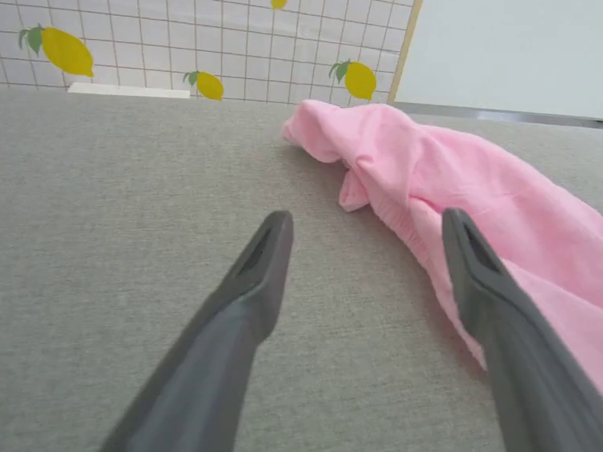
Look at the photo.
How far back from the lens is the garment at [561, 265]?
About 8.1 in.
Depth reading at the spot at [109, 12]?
About 28.8 in.
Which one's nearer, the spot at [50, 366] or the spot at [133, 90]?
The spot at [50, 366].
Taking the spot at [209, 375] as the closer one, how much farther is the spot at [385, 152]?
About 6.4 in.
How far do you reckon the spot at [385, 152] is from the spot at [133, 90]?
About 29.5 in.
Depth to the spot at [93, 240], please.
About 8.7 in.
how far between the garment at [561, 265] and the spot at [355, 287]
About 4.6 in.
